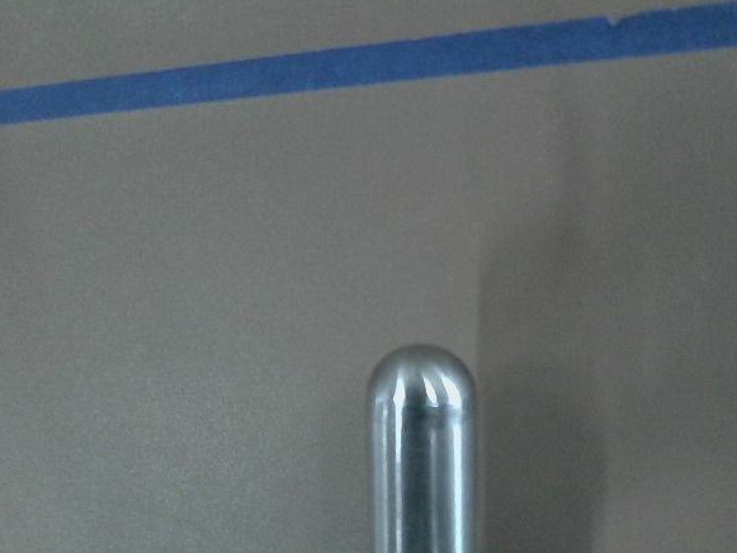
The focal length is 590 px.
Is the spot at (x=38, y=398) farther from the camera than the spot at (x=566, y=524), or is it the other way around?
The spot at (x=38, y=398).

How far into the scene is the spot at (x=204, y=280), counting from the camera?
Roughly 18 cm.

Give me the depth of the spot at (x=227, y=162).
Roughly 17 cm.

